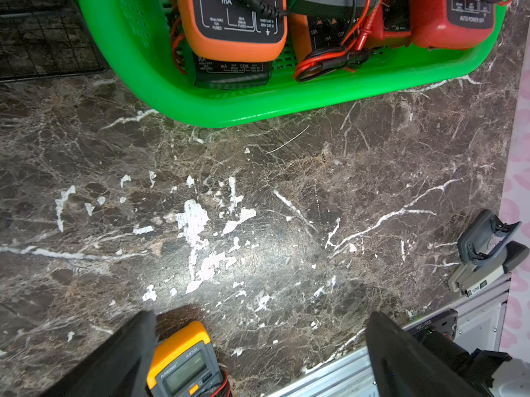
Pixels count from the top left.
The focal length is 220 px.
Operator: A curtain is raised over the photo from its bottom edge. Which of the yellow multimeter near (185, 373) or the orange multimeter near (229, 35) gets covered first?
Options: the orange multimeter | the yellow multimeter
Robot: the yellow multimeter
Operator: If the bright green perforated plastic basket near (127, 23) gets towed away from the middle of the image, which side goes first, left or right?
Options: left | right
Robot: left
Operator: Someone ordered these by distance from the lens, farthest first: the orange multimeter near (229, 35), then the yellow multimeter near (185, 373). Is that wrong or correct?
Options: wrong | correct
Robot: wrong
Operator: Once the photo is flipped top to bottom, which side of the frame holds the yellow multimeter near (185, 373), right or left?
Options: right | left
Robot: left
